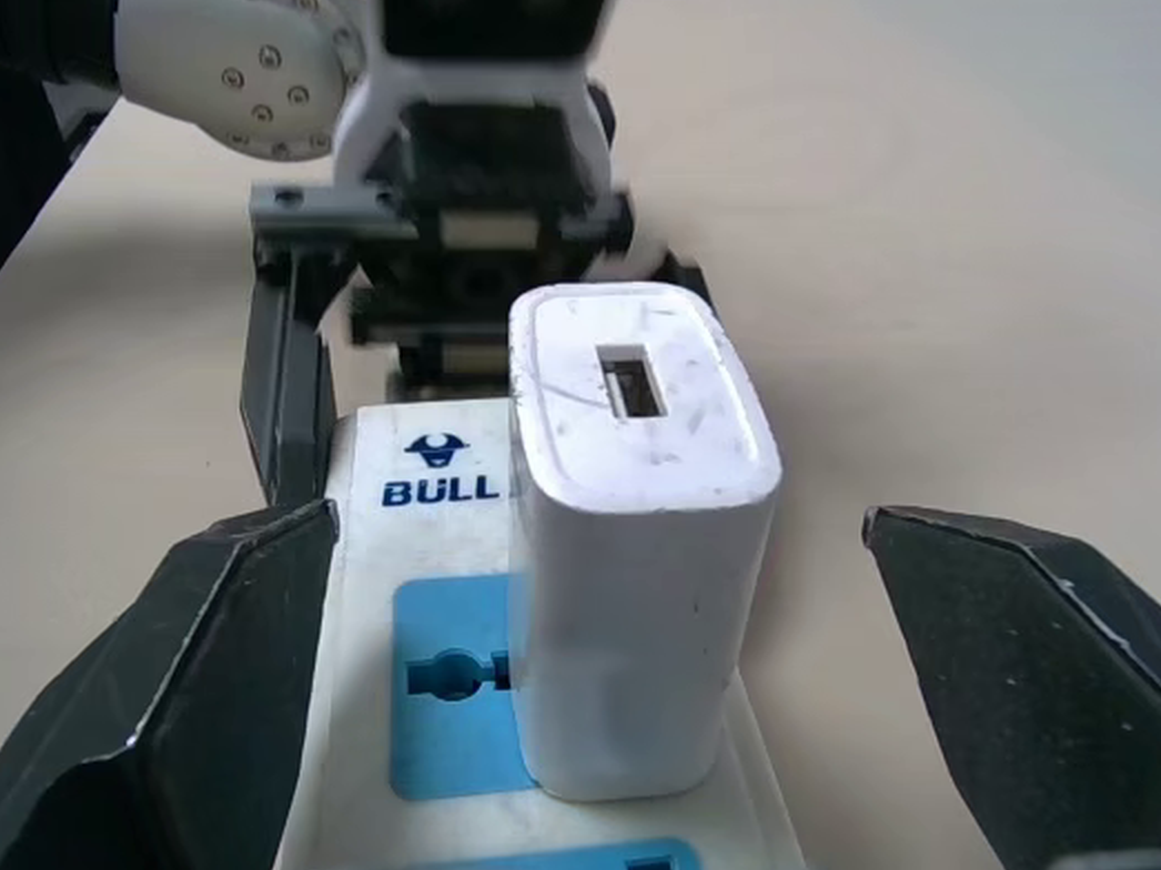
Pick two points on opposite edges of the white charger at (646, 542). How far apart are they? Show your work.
True span ≈ 6.0 cm
Endpoints: (645, 282), (648, 795)
Apparent span = √((648 - 645)² + (795 - 282)²) = 513 px
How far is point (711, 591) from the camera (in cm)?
8.5
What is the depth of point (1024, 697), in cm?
7.5
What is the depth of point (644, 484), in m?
0.081
